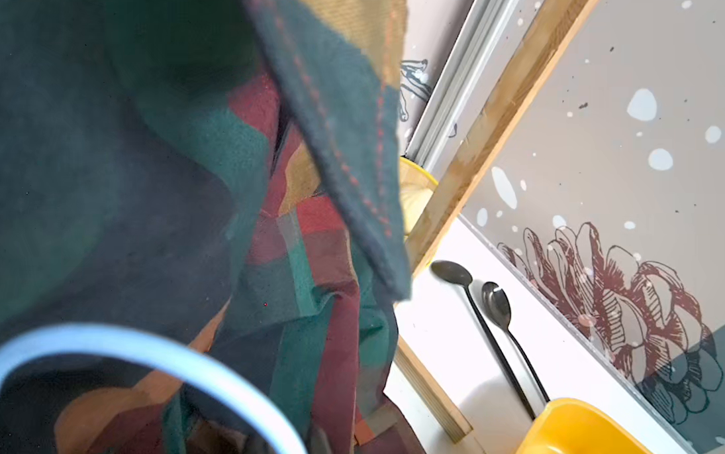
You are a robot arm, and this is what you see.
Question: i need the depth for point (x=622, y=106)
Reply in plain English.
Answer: The distance from the camera to point (x=622, y=106) is 603 millimetres.

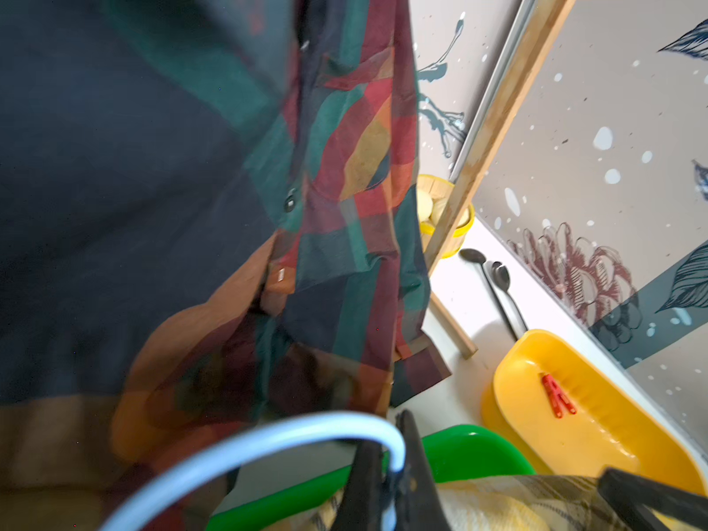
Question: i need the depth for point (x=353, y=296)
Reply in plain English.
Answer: The distance from the camera to point (x=353, y=296) is 351 millimetres.

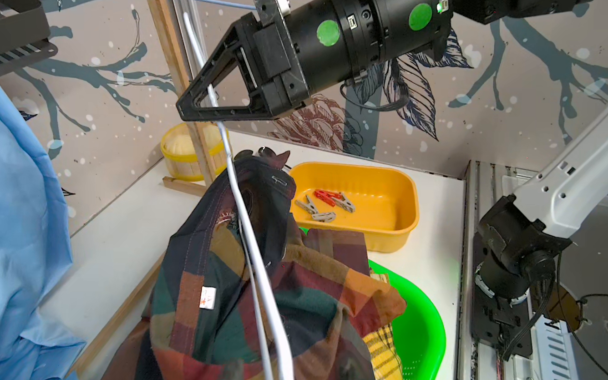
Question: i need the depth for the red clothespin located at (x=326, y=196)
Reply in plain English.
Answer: The distance from the camera to the red clothespin located at (x=326, y=196) is 645 millimetres.

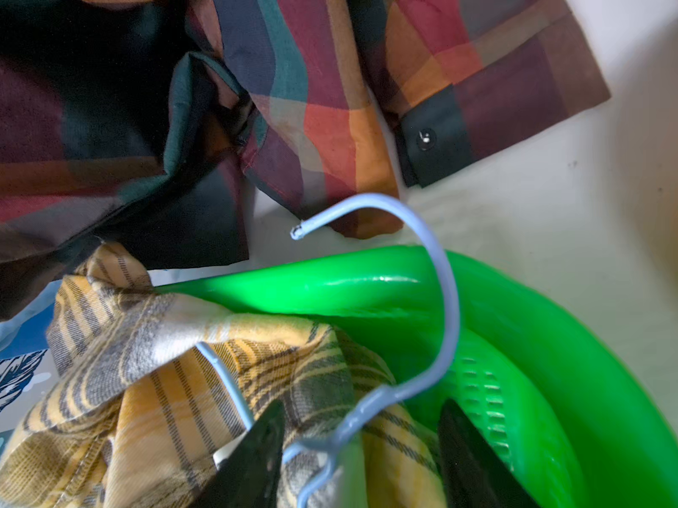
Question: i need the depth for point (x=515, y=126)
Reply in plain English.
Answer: The distance from the camera to point (x=515, y=126) is 150 millimetres.

